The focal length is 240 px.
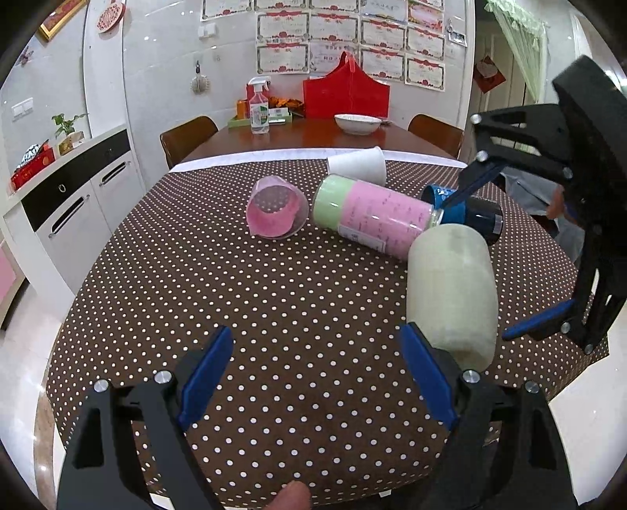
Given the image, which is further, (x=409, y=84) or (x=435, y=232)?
(x=409, y=84)

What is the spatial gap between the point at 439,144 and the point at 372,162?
0.837 meters

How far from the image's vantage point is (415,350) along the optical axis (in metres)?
0.095

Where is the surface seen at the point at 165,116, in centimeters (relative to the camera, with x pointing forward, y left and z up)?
(101.8, 87.6, 85.7)

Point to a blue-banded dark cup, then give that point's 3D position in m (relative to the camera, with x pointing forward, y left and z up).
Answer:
(466,210), at (0.246, -0.184, 0.064)

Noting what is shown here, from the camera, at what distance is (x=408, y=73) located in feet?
3.287

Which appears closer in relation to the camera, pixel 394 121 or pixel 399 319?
pixel 399 319

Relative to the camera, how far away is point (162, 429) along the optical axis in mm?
44

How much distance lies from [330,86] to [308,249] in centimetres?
103.5

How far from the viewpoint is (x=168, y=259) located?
0.256 metres

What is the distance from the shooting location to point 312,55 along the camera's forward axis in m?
0.925

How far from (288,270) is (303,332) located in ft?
0.245

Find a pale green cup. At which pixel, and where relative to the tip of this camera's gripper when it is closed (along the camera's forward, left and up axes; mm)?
[451,290], offset (8, -89, 17)

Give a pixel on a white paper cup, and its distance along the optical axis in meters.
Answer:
[359,164], 0.350 meters

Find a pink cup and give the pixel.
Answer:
(276,212)

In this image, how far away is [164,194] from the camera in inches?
15.50

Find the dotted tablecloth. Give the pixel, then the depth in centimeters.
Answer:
[274,298], 21.8 centimeters

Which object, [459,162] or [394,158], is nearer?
[394,158]

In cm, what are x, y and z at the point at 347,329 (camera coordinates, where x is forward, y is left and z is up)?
(19.5, -2.7, -5.5)

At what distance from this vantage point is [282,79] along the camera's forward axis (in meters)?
1.009

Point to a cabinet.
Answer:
(78, 196)

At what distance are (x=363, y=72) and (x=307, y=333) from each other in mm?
1187

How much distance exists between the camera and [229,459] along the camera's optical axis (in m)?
0.110
